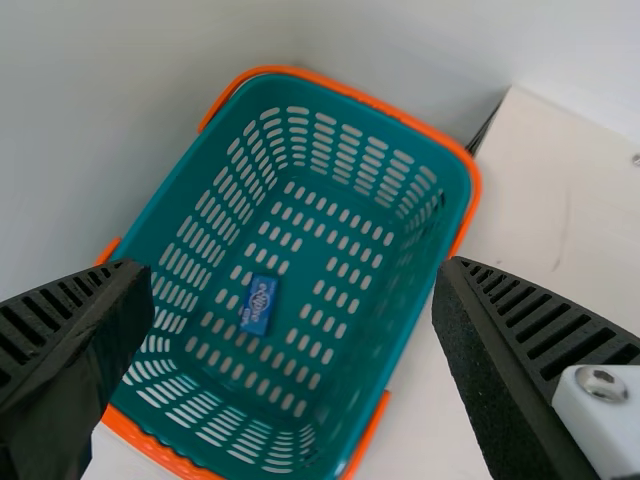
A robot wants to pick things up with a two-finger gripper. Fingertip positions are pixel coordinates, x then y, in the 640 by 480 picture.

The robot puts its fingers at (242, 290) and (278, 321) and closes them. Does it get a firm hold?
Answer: Yes

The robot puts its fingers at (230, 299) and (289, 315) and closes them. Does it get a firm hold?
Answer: Yes

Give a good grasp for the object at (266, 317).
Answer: [[238, 301], [282, 310]]

